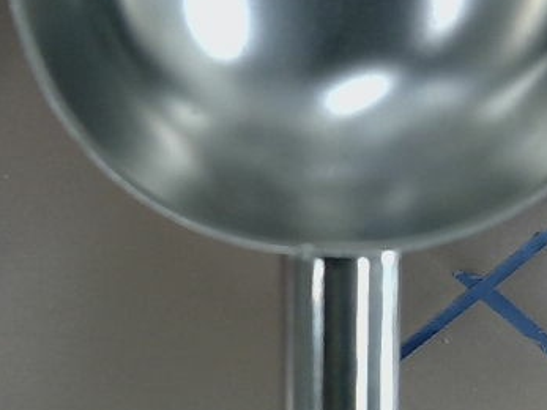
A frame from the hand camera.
Input: The spot at pixel x=0, y=316 vs the spot at pixel x=333, y=305: how much deeper into the scene is the first?
A: 26.6 centimeters
B: 14.4 centimeters
Output: A
Input: Less than 90 centimeters from the camera: is that where the spot at pixel x=145, y=216 is?
A: No
B: Yes
Output: B
Input: What is the distance between the spot at pixel x=234, y=317 and the spot at pixel x=368, y=385, measured point to point?
A: 8.8 centimeters
B: 16.0 centimeters
C: 28.9 centimeters
Output: C
Input: The spot at pixel x=368, y=385 further away than the spot at pixel x=234, y=317?
A: Yes
B: No
Output: B
Input: Estimate the real-world distance between the spot at pixel x=243, y=272 and the spot at pixel x=122, y=212.
A: 12.5 centimeters
B: 7.0 centimeters
Output: B
Input: Any idea how far the spot at pixel x=0, y=316 is from the spot at pixel x=333, y=305?
A: 14.2 centimeters
B: 30.8 centimeters
Output: B
Input: How far does the camera sit from the spot at pixel x=122, y=212?
A: 35.1 centimeters
B: 18.4 centimeters
Output: A
Input: Tell me the distance from the camera to the spot at pixel x=243, y=272.
A: 37.7 centimeters
B: 145.2 centimeters
C: 59.1 centimeters
D: 92.6 centimeters
Output: A
